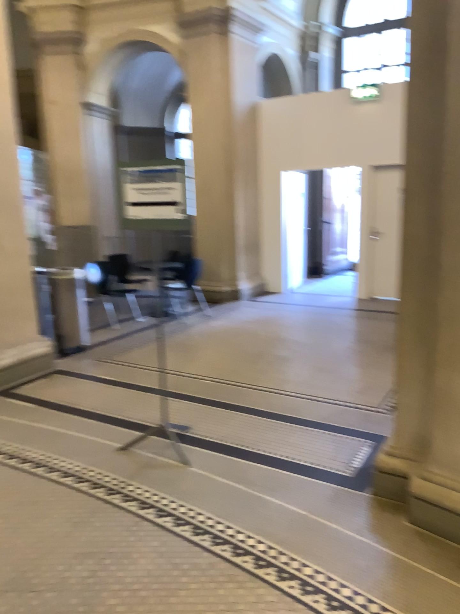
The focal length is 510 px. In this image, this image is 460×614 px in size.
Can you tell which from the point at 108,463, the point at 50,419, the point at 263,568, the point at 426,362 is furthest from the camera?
the point at 50,419

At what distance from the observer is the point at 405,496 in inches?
99.8

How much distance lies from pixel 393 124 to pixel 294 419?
2.12 metres

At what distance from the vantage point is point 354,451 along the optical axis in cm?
319

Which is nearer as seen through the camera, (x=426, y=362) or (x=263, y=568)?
(x=263, y=568)

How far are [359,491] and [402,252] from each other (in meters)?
1.30

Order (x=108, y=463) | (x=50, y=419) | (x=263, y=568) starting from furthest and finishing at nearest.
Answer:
(x=50, y=419) → (x=108, y=463) → (x=263, y=568)

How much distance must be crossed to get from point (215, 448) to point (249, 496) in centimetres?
59

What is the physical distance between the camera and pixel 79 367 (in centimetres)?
495

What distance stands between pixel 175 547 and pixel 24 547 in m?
0.71

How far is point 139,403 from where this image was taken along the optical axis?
161 inches

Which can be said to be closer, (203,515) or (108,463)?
(203,515)

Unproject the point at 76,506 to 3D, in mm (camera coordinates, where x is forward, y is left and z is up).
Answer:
(2707, 804, -1085)

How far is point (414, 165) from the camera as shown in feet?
7.92

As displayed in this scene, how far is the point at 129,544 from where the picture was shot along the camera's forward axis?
239 centimetres

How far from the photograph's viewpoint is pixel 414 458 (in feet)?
8.74

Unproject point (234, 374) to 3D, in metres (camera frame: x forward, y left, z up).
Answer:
(4.68, -0.05, -0.67)

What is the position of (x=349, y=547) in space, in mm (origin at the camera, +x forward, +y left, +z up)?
(2314, -545, -1111)

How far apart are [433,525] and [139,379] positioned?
2865 mm

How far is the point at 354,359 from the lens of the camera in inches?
191

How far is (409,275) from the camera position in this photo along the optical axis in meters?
2.51

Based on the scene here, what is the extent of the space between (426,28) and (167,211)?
5.30 feet
